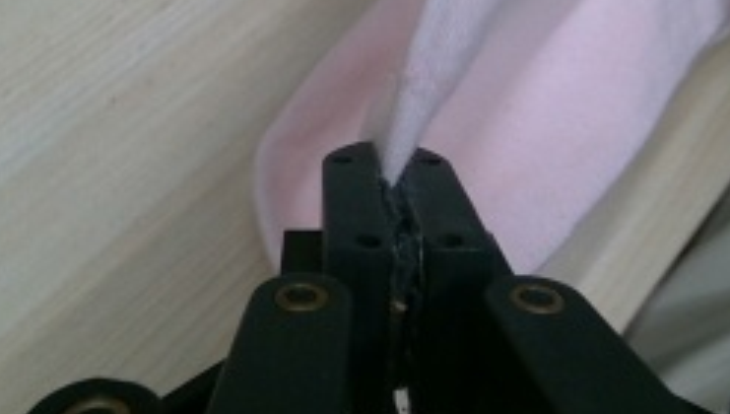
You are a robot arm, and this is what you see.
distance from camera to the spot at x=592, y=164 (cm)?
14.2 centimetres

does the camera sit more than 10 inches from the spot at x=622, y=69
no

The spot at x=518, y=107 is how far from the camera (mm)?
139 millimetres

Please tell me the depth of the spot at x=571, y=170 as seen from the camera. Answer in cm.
14.2 centimetres

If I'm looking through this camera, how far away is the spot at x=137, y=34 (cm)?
16.1 centimetres

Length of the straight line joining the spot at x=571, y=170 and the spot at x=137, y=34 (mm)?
112 millimetres

